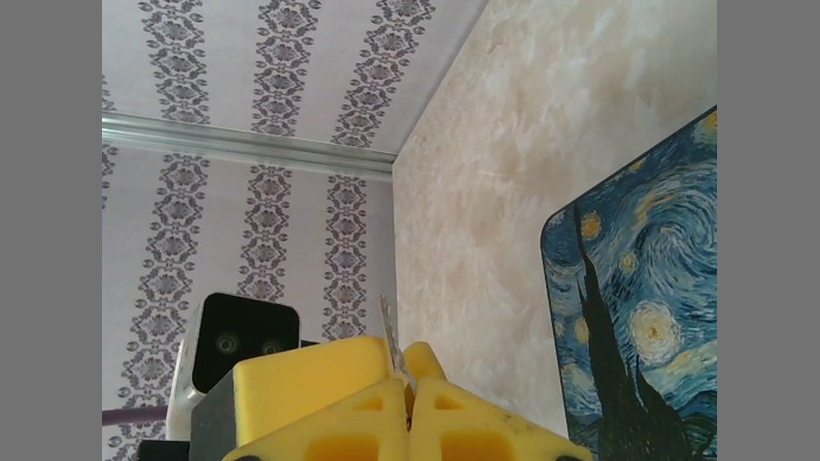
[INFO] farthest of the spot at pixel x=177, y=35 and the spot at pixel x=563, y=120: spot at pixel x=177, y=35
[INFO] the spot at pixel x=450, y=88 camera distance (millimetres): 591
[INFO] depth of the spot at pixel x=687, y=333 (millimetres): 160
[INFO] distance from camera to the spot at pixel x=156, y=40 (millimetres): 594
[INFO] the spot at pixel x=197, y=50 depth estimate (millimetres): 614
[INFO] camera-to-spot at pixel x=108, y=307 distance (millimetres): 646
